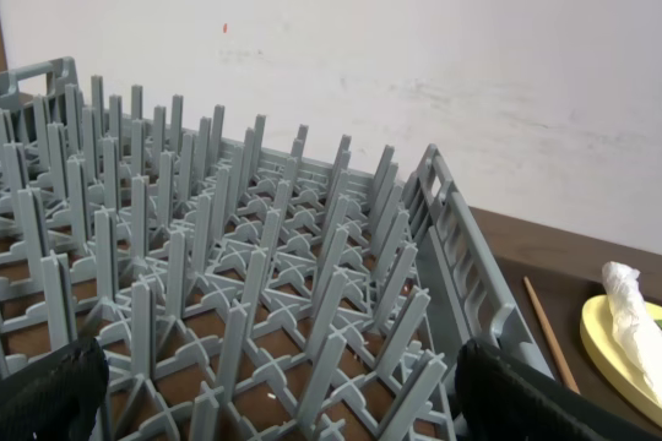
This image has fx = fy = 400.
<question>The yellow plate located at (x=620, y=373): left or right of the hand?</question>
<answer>Relative to the end effector, the yellow plate located at (x=620, y=373) falls on the right.</answer>
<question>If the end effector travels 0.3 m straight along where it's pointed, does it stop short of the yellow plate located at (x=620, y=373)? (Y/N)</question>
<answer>N</answer>
